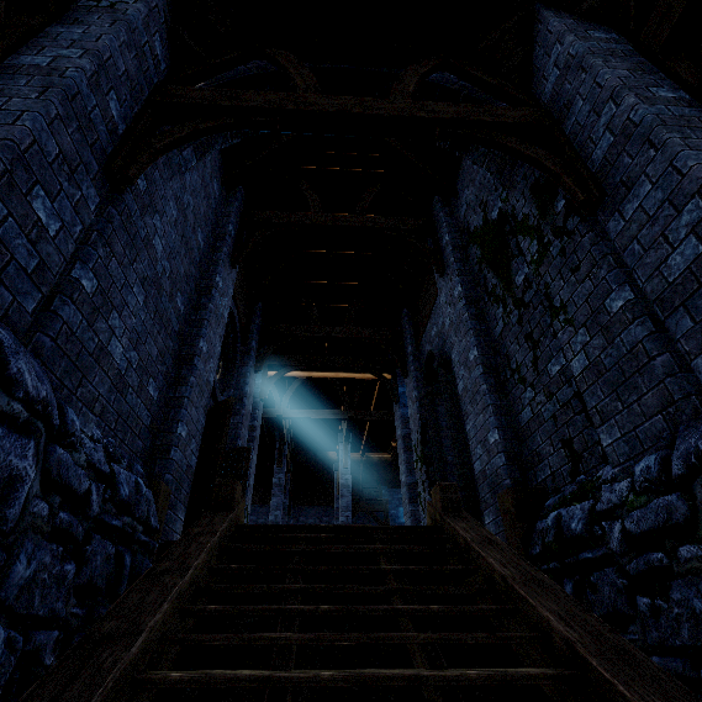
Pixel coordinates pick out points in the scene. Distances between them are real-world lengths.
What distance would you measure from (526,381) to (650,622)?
3.22 m

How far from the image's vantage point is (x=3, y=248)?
2.30 m

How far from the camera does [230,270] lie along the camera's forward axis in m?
7.98

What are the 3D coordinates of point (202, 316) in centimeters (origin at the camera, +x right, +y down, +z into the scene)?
(-249, -57, 657)

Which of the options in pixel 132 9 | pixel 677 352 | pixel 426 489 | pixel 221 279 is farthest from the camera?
pixel 426 489

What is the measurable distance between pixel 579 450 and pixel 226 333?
7948mm

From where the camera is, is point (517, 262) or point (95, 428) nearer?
point (95, 428)

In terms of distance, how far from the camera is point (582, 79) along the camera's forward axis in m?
4.07

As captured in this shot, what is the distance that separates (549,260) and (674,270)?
165cm

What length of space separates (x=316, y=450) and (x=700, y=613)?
23155mm

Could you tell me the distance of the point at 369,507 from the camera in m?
24.4

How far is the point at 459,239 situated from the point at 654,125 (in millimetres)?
5177

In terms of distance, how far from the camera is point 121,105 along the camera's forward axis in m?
3.62

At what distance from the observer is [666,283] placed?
2.99m

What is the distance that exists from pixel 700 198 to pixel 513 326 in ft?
10.5

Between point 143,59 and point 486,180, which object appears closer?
point 143,59

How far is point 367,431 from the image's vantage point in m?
22.3

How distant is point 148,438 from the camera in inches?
197

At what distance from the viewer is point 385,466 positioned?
25.6m

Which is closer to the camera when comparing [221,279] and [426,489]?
[221,279]

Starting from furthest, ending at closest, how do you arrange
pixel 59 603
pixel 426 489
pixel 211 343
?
pixel 426 489, pixel 211 343, pixel 59 603

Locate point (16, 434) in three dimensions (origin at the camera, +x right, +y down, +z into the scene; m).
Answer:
(-1.73, 0.44, 1.99)

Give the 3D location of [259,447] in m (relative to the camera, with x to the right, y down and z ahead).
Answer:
(-5.77, 6.09, 24.53)
